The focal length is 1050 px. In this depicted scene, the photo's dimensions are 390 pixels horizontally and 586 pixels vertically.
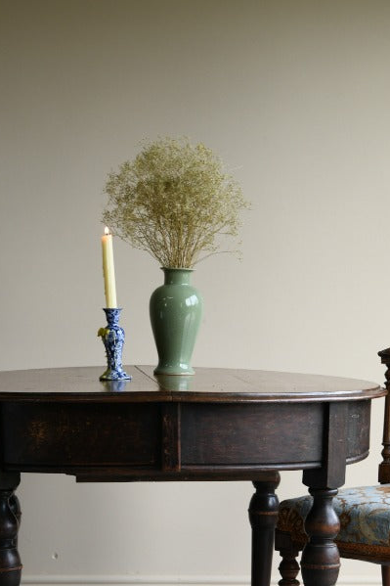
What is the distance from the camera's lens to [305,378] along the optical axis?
9.09 ft

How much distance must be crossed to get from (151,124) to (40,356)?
2.83ft

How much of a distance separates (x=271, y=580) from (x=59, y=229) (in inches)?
53.9

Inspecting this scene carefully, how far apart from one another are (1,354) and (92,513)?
0.62m

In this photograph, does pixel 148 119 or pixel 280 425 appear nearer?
pixel 280 425

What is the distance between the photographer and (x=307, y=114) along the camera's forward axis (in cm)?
363

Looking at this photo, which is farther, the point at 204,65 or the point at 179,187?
the point at 204,65

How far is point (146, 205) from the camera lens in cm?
276

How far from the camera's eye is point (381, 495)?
2.67 meters

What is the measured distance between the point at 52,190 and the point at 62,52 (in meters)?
0.46

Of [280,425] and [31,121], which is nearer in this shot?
[280,425]

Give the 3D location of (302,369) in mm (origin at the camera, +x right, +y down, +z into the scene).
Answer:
(366, 259, 3577)

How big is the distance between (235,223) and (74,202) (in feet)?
2.91

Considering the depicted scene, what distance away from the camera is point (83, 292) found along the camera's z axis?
3.58 metres

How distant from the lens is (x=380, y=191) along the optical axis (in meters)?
3.62

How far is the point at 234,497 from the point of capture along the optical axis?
11.7 ft

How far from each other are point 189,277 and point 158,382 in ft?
1.08

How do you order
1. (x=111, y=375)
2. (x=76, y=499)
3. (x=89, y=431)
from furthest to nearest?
(x=76, y=499), (x=111, y=375), (x=89, y=431)

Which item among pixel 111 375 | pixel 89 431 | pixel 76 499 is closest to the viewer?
pixel 89 431

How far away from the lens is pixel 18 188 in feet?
11.8

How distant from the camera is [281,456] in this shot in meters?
2.26

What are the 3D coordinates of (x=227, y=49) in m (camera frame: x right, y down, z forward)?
(0.11, -0.82, 3.63)

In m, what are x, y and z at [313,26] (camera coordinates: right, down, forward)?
(0.40, -0.89, 3.64)
